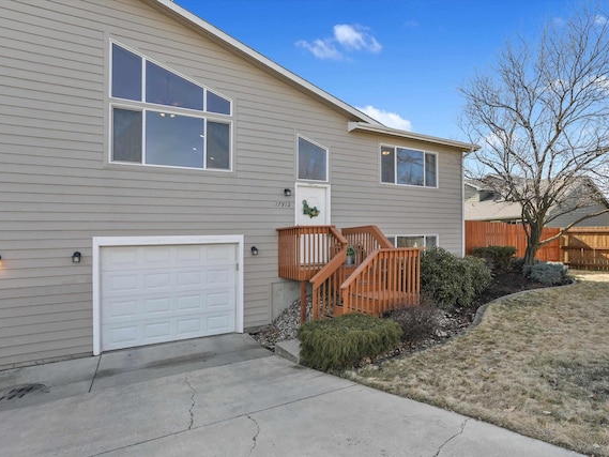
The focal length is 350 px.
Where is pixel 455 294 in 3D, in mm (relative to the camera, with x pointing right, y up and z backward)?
(3056, -1343, -7006)

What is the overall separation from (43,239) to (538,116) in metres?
12.2

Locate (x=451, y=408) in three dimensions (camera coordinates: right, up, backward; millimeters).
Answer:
(1445, -1769, -3410)

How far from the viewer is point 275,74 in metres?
7.60

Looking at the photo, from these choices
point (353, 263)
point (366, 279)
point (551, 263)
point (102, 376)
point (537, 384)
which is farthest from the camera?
point (551, 263)

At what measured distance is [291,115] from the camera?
7867 mm

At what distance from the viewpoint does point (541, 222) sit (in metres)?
10.4

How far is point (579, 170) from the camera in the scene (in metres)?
9.38

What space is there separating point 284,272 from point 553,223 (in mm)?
18323

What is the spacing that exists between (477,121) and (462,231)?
3417 mm

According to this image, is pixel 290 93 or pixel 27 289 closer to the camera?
pixel 27 289

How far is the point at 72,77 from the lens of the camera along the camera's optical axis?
237 inches

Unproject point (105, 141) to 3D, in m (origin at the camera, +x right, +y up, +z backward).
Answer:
(-3.39, 1.48, -6.18)

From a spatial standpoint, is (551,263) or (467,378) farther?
(551,263)

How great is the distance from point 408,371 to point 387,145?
6.35 metres

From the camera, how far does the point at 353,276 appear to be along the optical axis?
19.2 ft

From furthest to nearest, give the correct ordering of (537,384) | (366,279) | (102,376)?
(366,279), (102,376), (537,384)

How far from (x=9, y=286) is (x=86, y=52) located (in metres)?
3.98

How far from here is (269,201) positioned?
24.7ft

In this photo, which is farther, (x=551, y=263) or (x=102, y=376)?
(x=551, y=263)

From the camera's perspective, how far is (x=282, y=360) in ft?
17.9

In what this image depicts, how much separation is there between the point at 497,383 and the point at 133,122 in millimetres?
6855

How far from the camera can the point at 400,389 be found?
3905 millimetres
